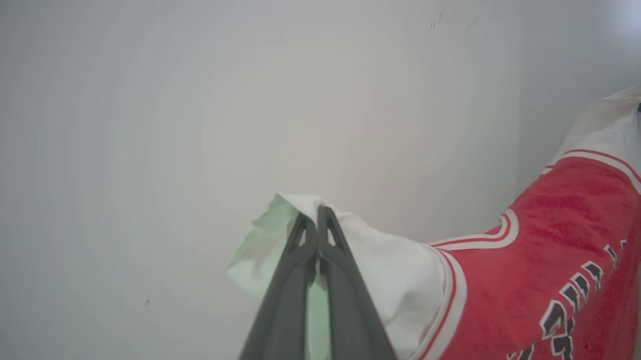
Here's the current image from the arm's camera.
The pale wall at (201, 124) from the spot at (42, 272), distance? Give it in mm. Format: JSON
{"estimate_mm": 242}

Compute the depth of the spot at (283, 162) in camera coordinates. Give it in mm. Format: JSON
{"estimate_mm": 404}

Estimate the real-world distance between the spot at (53, 247) and the spot at (283, 162). Give it in mm. Format: JSON
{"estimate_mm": 300}

How much distance separates the camera from the spot at (385, 14)? Give it in mm. Format: JSON
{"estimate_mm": 448}

Under 210 millimetres from the camera, the pale wall at (201, 124)? Format: JSON
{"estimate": false}

